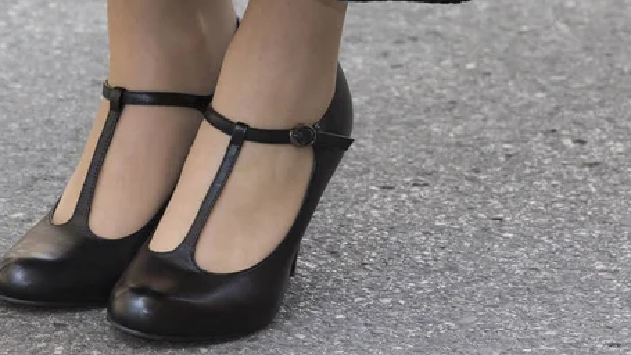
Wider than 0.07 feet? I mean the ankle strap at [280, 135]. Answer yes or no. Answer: no
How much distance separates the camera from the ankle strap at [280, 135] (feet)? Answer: 4.9 feet
